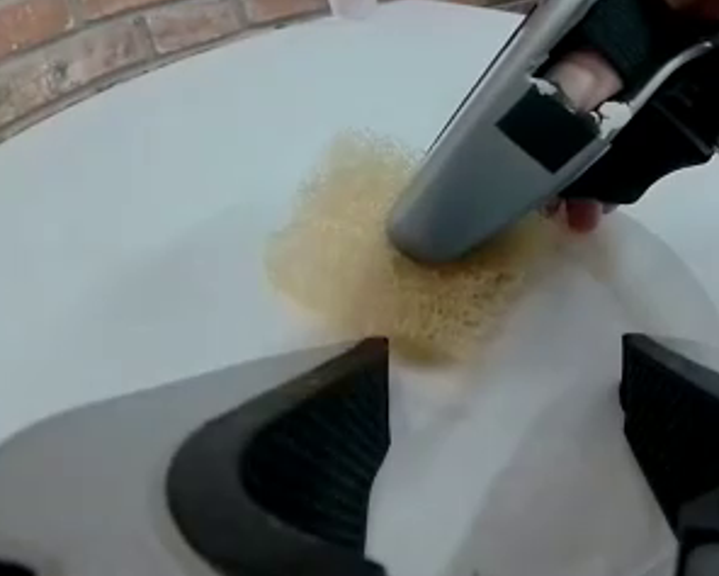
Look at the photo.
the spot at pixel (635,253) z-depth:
12.9 cm
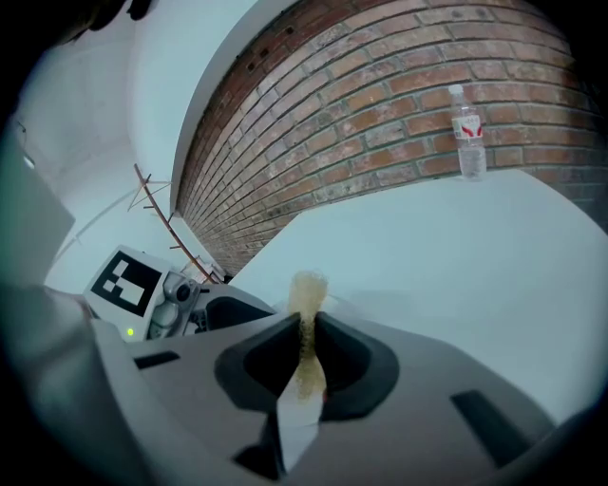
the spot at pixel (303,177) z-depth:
52.6 cm
